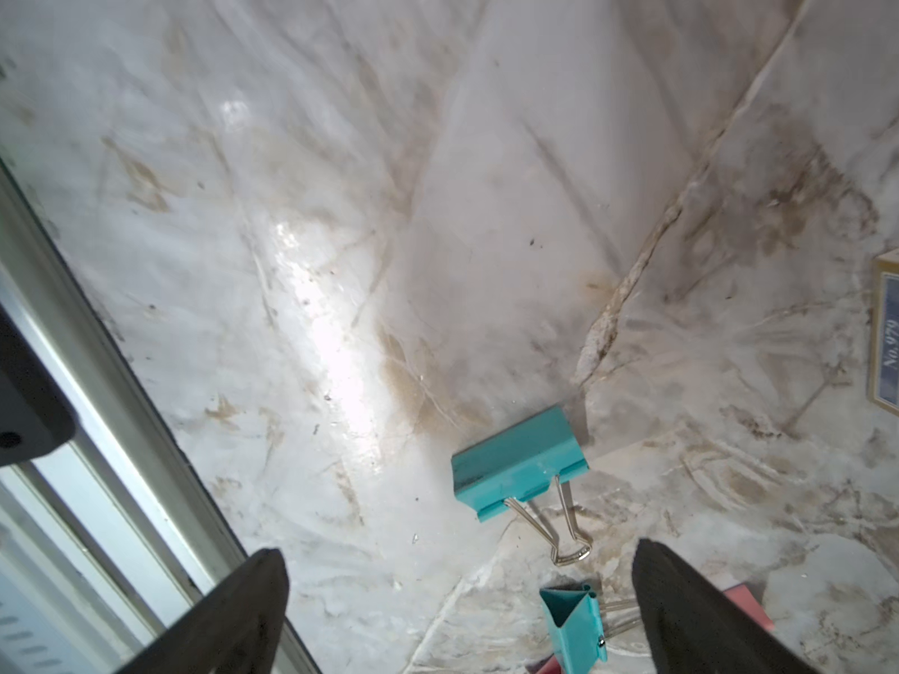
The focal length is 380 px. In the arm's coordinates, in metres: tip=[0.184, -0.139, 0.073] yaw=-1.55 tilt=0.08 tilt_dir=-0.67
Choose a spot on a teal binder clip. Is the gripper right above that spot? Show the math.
Teal binder clip: at (506, 471)
Going straight down, the gripper lands at: (452, 414)
Gap right in the picture: about 0.020 m
Gap up in the picture: about -0.014 m
Picture right, in the arm's axes = (cos(yaw), sin(yaw)) = (cos(-1.55), sin(-1.55)) = (0.021, -1.000)
Picture up, in the arm's axes = (-sin(yaw), cos(yaw)) = (1.000, 0.021)
Move = gap right * picture right + gap up * picture up = 0.020 * (0.021, -1.000) + (-0.014) * (1.000, 0.021) = (-0.014, -0.020) m
Target = tip + move = (0.184, -0.139) + (-0.014, -0.020) = (0.170, -0.159) m
Length of the move = sqrt((-0.014)^2 + (-0.020)^2) = 0.024 m
Lined up (within 0.02 m)? 0.024 >= 0.02, so no
